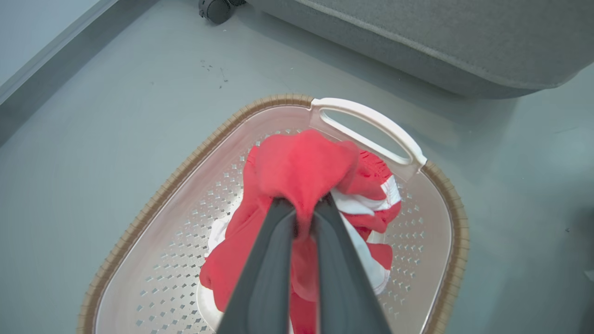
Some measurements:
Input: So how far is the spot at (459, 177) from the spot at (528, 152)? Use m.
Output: 0.125 m
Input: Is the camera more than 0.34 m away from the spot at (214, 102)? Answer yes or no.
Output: yes
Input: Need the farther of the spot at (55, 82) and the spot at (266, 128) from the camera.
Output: the spot at (55, 82)
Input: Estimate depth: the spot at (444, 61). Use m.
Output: 0.280 m
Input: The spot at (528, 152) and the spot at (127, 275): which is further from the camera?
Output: the spot at (528, 152)
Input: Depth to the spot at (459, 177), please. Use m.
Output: 0.339 m
